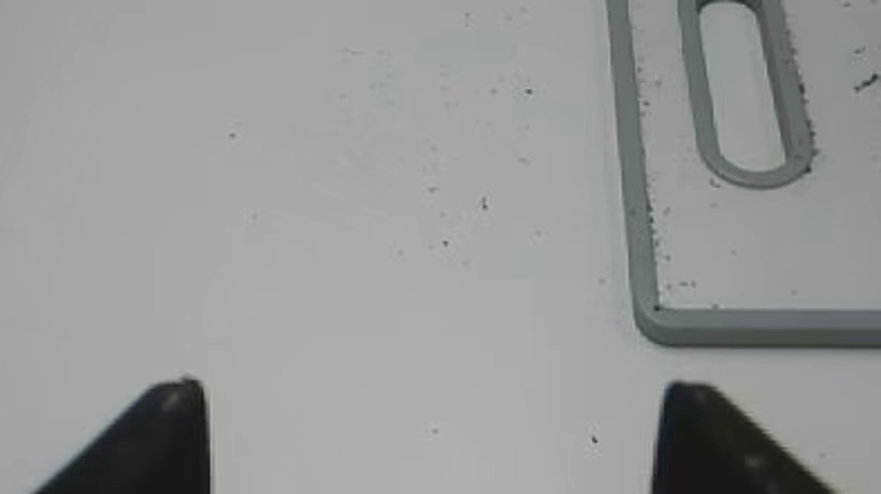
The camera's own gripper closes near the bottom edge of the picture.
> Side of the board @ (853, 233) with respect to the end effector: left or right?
Pretty sure it's right.
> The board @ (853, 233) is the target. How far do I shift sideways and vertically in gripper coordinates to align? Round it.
Shift 0.15 m to the right and 0.08 m down.
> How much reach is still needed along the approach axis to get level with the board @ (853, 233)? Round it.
That'd be 0.24 m.
